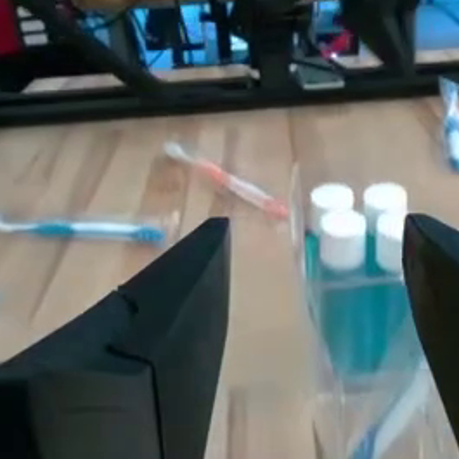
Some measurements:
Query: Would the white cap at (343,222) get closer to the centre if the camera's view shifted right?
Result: yes
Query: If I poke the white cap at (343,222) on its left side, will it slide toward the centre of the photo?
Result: no
